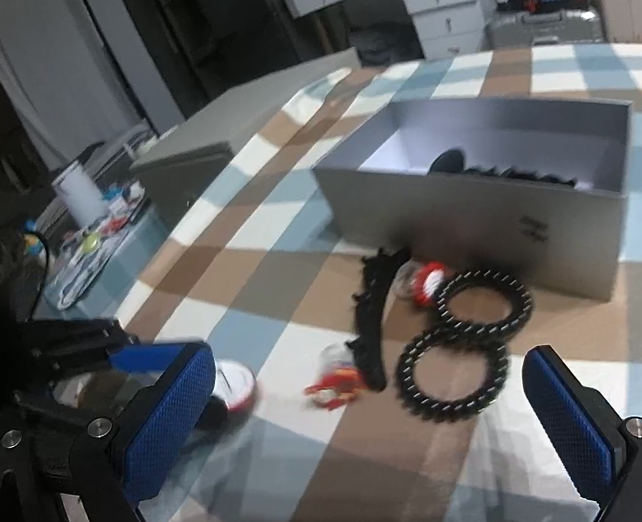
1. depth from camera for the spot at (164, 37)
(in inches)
85.7 in.
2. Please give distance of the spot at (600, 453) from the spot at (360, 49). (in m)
2.095 m.
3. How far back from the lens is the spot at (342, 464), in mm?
149 mm.
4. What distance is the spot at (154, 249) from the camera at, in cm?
85.3 cm.
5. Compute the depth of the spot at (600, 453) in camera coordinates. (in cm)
5.3 cm.
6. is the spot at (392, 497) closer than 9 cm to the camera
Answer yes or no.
No.
